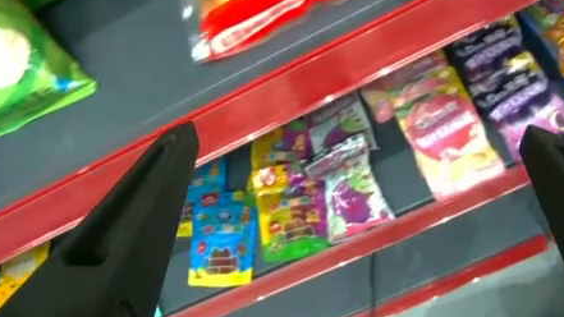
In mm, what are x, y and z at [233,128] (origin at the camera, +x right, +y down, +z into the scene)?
(-35, -21, 317)

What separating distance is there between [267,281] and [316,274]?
0.253ft

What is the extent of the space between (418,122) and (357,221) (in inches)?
7.13

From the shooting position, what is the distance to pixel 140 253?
0.090m

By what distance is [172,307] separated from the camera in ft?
2.320

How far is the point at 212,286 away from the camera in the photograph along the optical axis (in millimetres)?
685

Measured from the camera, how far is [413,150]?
2.166ft

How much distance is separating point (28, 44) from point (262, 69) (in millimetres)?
198

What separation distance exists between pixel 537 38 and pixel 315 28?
50.8 cm

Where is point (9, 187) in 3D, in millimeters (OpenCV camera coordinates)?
(-211, 23, 358)

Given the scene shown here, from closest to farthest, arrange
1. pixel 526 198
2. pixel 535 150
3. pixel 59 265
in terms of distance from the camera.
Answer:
pixel 59 265 → pixel 535 150 → pixel 526 198

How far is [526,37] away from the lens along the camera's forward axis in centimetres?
64.5

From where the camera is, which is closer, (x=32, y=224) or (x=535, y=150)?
(x=535, y=150)

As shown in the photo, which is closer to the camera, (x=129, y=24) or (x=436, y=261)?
(x=129, y=24)

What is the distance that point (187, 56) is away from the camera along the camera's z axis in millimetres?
339

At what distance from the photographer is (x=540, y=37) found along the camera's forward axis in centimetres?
61.6

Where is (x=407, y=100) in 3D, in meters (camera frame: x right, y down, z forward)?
(0.201, -0.092, 0.663)

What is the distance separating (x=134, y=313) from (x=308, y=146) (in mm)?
649

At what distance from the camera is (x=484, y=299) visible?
95.8cm

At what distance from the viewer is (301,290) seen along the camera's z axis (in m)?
1.026

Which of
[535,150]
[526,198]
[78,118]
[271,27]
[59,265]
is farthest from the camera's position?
[526,198]

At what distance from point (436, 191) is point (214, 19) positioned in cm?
44.5
